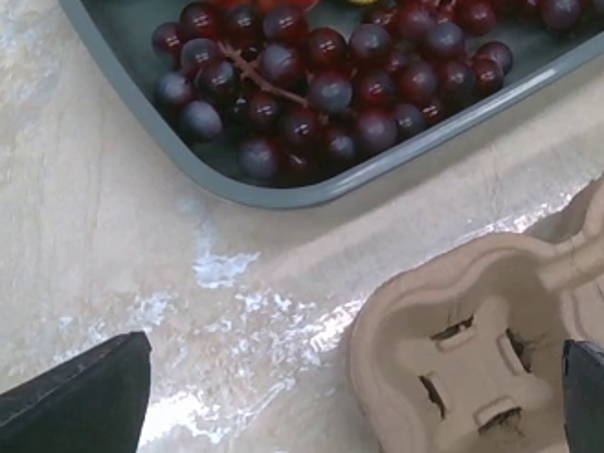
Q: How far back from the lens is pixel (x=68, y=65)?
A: 39.2 cm
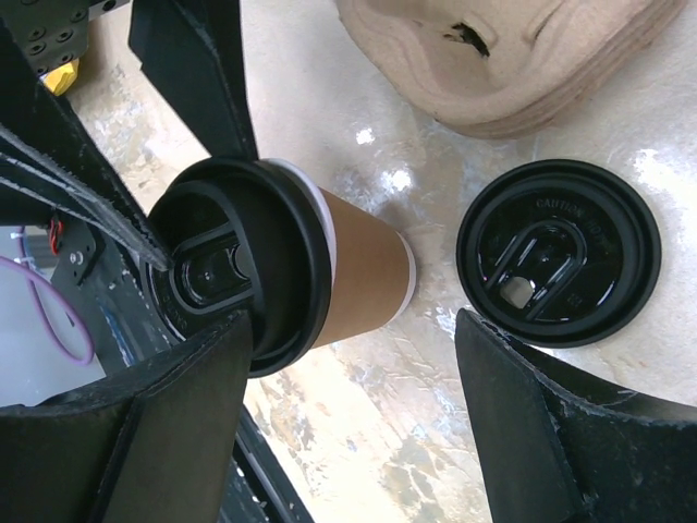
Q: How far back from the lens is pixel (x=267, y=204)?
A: 14.5 cm
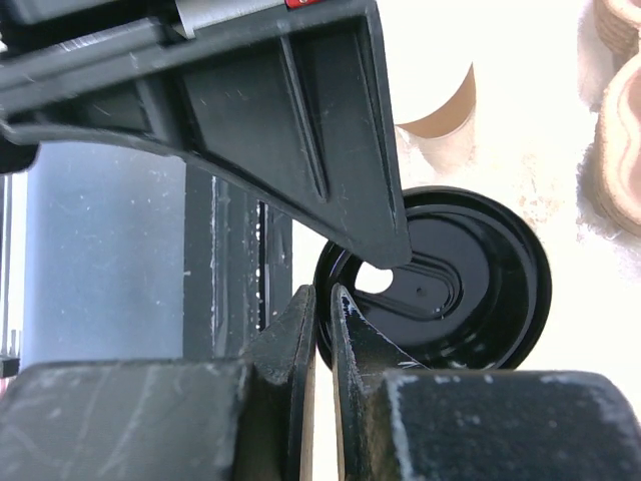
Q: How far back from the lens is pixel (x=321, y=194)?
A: 12.3 cm
